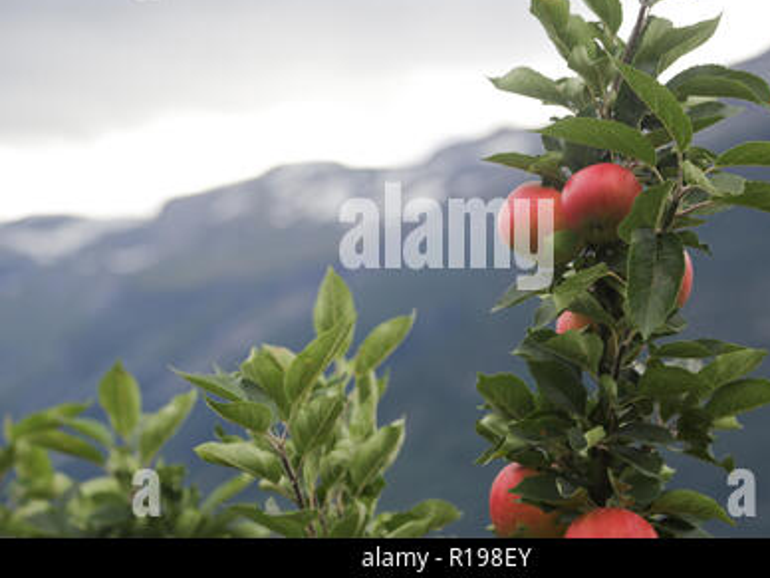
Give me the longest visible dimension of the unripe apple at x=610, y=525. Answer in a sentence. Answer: It comes to about 6.7 centimetres.
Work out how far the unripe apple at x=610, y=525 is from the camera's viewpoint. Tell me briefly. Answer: Estimated at 102.4 centimetres.
